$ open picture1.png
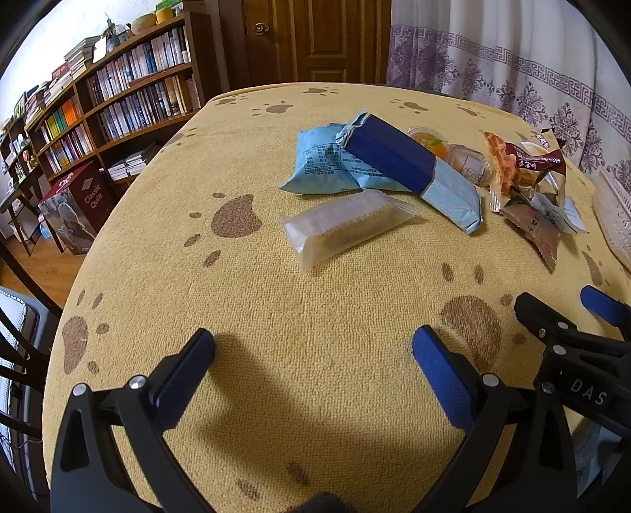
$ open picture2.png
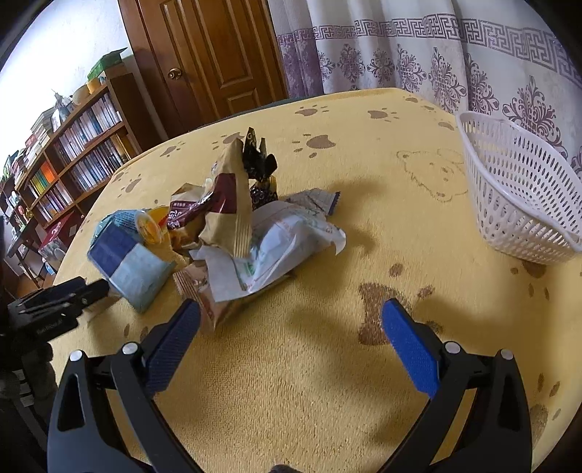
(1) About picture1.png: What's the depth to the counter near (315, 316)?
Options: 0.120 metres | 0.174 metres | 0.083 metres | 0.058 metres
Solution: 0.120 metres
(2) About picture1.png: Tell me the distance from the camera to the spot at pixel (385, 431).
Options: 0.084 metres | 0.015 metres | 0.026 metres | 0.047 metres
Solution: 0.084 metres
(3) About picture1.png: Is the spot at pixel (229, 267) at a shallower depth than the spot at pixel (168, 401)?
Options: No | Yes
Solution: No
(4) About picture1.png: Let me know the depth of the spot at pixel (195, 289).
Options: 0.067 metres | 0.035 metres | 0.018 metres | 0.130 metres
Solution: 0.130 metres
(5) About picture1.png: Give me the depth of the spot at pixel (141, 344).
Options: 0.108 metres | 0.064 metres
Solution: 0.108 metres
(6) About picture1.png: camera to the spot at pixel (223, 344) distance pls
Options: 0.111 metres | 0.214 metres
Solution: 0.111 metres
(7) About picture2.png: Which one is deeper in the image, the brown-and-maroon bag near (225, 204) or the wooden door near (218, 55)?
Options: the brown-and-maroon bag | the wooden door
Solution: the wooden door
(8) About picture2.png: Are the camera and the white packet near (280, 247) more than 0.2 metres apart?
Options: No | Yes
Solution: No
